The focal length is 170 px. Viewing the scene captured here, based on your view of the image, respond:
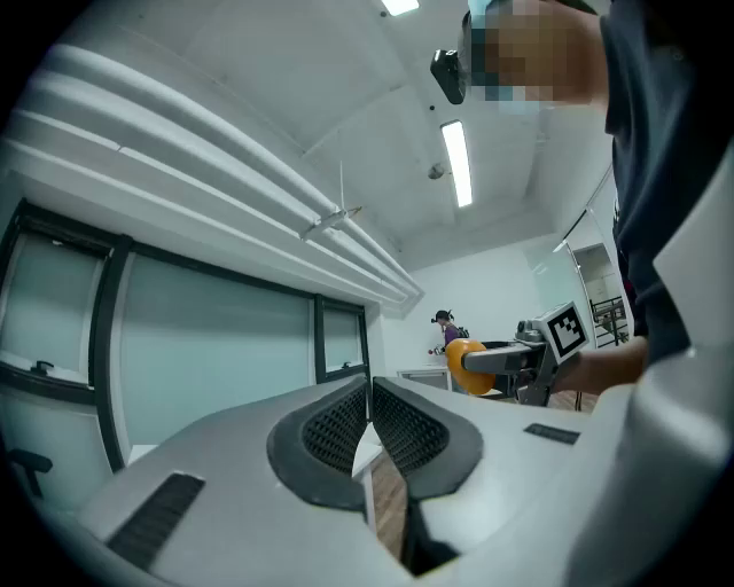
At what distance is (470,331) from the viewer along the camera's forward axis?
8.994 feet

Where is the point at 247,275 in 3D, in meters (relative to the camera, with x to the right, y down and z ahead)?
(-1.056, -0.149, 1.327)

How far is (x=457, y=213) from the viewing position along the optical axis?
10.446ft

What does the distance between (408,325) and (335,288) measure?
2051 millimetres

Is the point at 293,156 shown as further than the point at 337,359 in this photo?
No

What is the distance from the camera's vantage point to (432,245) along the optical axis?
11.411 feet

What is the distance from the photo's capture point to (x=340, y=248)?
1.511 m

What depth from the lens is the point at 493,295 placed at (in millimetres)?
2651

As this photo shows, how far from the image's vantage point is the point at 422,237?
143.41 inches

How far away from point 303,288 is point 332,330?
682 mm

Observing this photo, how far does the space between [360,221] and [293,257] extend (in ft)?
4.878

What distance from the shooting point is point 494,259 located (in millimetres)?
2747

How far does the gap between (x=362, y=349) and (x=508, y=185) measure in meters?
3.864

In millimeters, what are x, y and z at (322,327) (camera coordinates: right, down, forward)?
(-507, 388, 1878)

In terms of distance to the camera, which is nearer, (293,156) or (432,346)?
(293,156)

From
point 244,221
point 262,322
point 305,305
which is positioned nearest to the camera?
point 244,221

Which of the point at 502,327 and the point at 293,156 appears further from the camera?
the point at 502,327

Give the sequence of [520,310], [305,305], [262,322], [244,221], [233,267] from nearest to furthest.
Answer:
[244,221]
[233,267]
[262,322]
[305,305]
[520,310]

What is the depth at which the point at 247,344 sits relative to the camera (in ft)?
4.038

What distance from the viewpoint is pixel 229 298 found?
1192 millimetres

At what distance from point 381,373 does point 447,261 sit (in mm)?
2422

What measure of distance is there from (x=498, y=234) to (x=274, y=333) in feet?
12.845

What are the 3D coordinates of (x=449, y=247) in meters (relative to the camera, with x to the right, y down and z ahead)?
(1.648, -0.935, 3.283)
